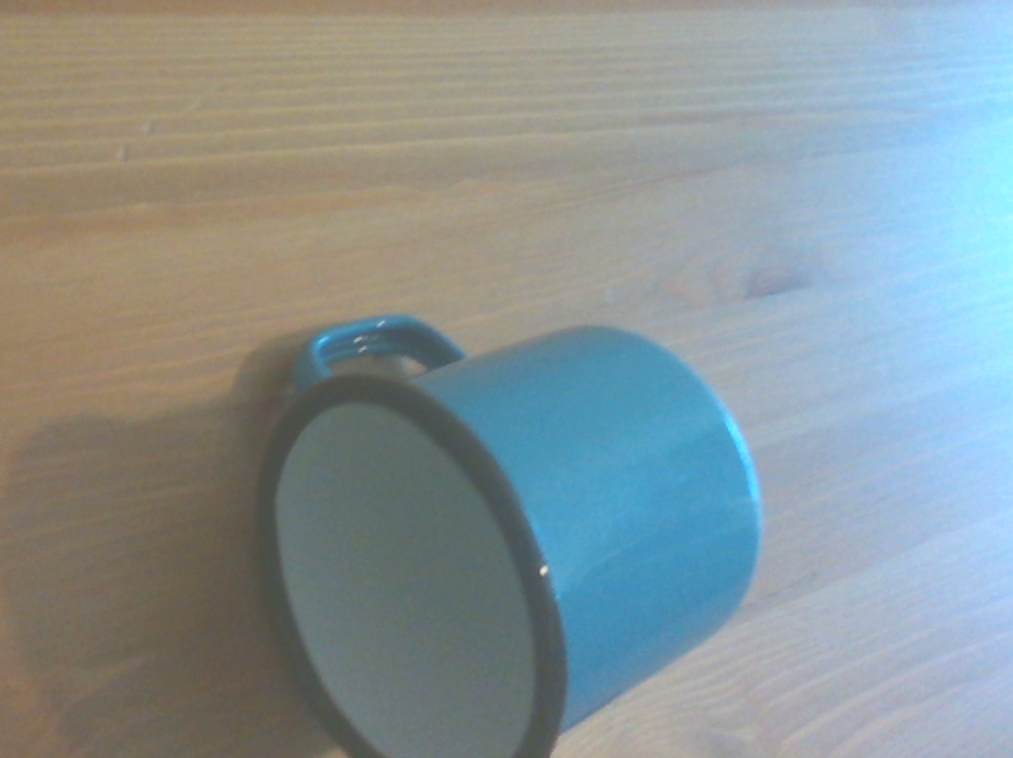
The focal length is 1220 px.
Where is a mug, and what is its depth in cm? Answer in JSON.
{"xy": [502, 532], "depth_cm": 23.4}
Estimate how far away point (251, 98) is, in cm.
33.7
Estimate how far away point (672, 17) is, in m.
0.441
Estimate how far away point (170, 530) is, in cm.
28.5
